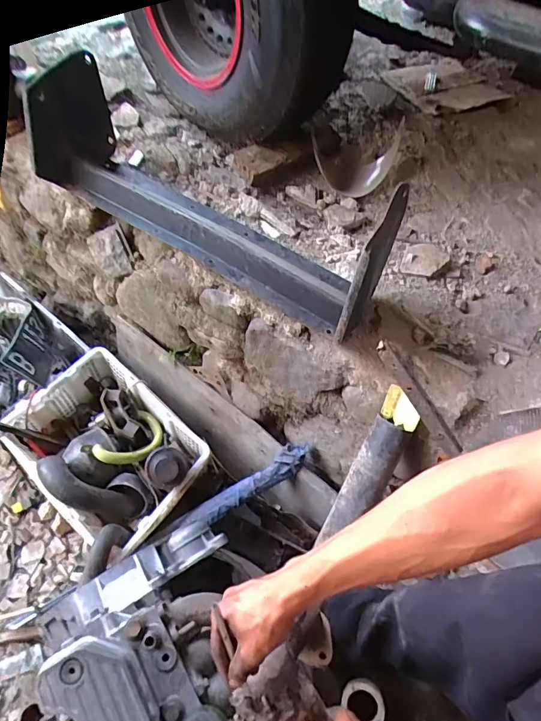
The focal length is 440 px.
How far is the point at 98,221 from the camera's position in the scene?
117.8cm

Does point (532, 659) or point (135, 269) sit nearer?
point (532, 659)

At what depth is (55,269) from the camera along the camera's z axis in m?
1.378

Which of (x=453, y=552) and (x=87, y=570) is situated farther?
(x=87, y=570)

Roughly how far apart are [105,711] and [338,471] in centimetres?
65.9

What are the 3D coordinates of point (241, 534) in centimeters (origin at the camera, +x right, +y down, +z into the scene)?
(-7.7, 45.9, 117.5)

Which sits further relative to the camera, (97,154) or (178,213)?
(97,154)

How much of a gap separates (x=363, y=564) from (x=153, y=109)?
1539 mm

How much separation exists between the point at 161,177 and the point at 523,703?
1.314 metres

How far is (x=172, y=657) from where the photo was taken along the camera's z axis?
58.6 centimetres

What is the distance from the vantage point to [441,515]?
360 millimetres

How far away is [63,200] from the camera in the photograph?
1.191m

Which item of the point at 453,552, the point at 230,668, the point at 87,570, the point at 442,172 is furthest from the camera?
the point at 442,172

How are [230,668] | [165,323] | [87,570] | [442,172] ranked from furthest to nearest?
[442,172], [165,323], [87,570], [230,668]

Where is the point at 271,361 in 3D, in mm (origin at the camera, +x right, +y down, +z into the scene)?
(2, 2, 1002)

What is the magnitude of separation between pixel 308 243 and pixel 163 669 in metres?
0.911

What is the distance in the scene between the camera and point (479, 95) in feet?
5.296

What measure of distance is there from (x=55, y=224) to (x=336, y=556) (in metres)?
1.210

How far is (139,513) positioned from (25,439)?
373 millimetres

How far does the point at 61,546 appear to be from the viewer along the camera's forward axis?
3.953 feet

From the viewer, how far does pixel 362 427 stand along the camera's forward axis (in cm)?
93.7

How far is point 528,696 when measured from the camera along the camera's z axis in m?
0.462

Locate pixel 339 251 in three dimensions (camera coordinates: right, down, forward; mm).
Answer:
(170, -268, 1093)
